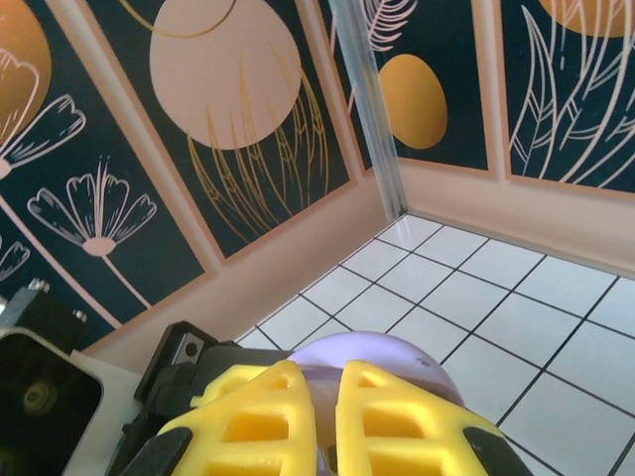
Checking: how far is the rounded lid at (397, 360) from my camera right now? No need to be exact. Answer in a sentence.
The range from the camera to the rounded lid at (397, 360) is 9 centimetres.
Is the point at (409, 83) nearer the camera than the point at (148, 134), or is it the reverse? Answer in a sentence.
Between the point at (409, 83) and the point at (148, 134), the one more in the foreground is the point at (148, 134).
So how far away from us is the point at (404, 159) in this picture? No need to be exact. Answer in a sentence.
The point at (404, 159) lies at roughly 83 centimetres from the camera.
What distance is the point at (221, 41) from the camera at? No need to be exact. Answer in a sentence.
The range from the camera to the point at (221, 41) is 61 centimetres.
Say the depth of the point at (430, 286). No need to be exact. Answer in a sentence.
The range from the camera to the point at (430, 286) is 65 centimetres.
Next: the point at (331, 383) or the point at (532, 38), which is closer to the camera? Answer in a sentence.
In this photo, of the point at (331, 383) and the point at (532, 38), the one closer to the camera is the point at (331, 383).
